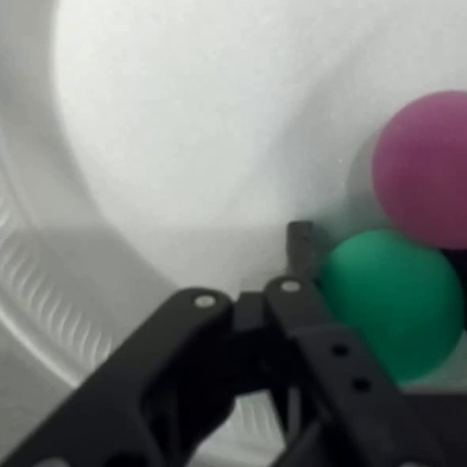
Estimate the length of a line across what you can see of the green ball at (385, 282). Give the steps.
Real size ≈ 3.9 cm
Opposite edges: (346, 239), (452, 353)
Size in the image = √((452 − 346)² + (353 − 239)²) = 156 px
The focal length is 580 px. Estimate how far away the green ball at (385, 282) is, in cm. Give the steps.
Depth = focal length × real size ÷ size in the image = 580 × 3.9 ÷ 156 = 14.5 cm
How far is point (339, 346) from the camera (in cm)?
9.8
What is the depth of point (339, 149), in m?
0.17
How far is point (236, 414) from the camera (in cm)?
17.3
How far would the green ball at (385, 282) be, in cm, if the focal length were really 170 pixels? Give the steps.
Depth = focal length × real size ÷ size in the image = 170 × 3.9 ÷ 156 = 4.2 cm
